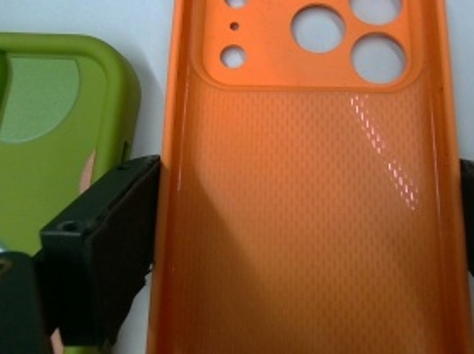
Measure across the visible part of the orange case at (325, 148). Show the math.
Real size: about 6.7 cm
Edges: (164, 148), (456, 148)
Size in the image = 456 - 164 = 292 px
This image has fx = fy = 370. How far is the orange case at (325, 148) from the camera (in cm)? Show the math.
Distance = focal length * real size / size in the image = 370 * 6.7 / 292 = 8.5 cm
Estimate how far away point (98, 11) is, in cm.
11.7
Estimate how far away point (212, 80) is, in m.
0.096
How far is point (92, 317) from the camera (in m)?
0.058
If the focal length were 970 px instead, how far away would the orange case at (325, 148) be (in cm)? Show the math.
Distance = focal length * real size / size in the image = 970 * 6.7 / 292 = 22.3 cm
